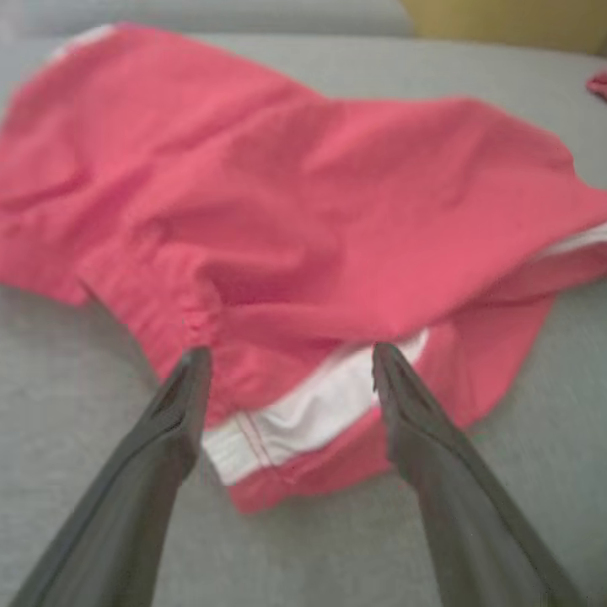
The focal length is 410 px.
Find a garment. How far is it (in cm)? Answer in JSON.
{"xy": [287, 224], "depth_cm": 16.4}
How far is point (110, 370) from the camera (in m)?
0.167
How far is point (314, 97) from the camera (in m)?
0.216
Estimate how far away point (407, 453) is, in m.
0.082
